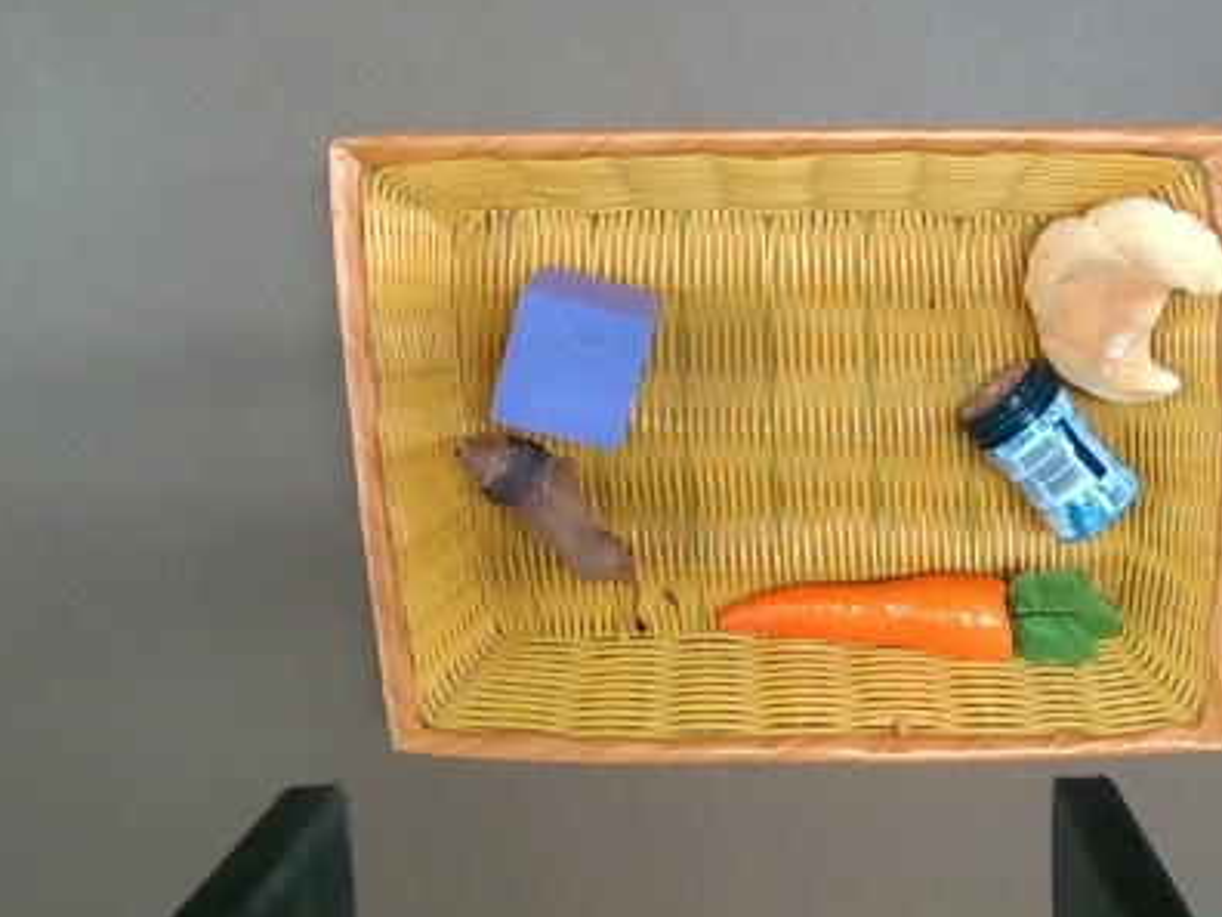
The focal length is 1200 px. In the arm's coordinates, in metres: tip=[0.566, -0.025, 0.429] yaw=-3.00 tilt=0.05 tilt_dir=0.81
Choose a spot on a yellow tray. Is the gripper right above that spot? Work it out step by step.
Yellow tray: pixel (779, 724)
Going straight down, the gripper lands at: (785, 360)
Gap right in the image ≈ -0.004 m
Gap up in the image ≈ -0.165 m
Image right, in the arm's axes = (cos(yaw), sin(yaw)) = (cos(-3.00), sin(-3.00)) = (-0.990, -0.141)
Image up, in the arm's axes = (-sin(yaw), cos(yaw)) = (0.141, -0.990)
Move = gap right · image right + gap up · image up = -0.004 · (-0.990, -0.141) + (-0.165) · (0.141, -0.990) = (-0.019, 0.164) m
Target = tip + move = (0.566, -0.025) + (-0.019, 0.164) = (0.547, 0.139) m
Length of the move = √((-0.019)² + 0.164²) = 0.165 m
Lined up (within 0.02 m)? 0.165 ≥ 0.02, so no
